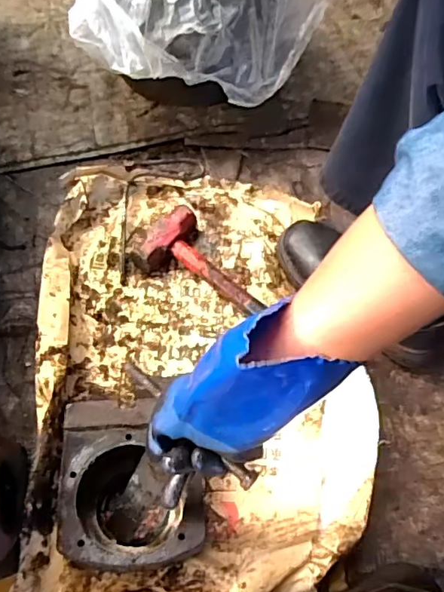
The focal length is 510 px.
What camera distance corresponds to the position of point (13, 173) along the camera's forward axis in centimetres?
78.4

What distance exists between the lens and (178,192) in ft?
2.568

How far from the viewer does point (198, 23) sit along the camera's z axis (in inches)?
27.78

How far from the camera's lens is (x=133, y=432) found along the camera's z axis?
56.4 cm

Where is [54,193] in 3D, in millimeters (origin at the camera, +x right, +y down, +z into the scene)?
(-257, -154, 783)

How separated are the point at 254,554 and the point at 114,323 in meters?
0.343

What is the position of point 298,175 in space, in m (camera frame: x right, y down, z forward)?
(0.113, -0.179, 0.824)

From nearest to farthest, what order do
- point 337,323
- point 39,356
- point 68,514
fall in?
point 337,323 → point 68,514 → point 39,356

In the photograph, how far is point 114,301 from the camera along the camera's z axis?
27.59 inches

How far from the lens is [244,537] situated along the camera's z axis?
1.840 feet

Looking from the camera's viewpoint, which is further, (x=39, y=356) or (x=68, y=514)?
(x=39, y=356)

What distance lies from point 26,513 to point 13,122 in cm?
59.7

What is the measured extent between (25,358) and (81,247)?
0.177 m

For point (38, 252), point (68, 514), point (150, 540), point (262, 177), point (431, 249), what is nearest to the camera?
point (431, 249)

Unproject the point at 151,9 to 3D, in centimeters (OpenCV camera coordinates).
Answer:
(-9.5, -36.6, 70.8)

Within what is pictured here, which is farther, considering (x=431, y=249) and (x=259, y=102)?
(x=259, y=102)

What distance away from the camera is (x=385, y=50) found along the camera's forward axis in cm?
50.3

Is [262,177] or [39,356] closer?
[39,356]

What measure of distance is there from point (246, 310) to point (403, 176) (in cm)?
40.3

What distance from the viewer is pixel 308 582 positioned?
0.554 metres

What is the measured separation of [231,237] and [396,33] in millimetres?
340

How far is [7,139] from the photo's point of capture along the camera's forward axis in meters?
0.804

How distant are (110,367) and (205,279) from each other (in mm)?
180
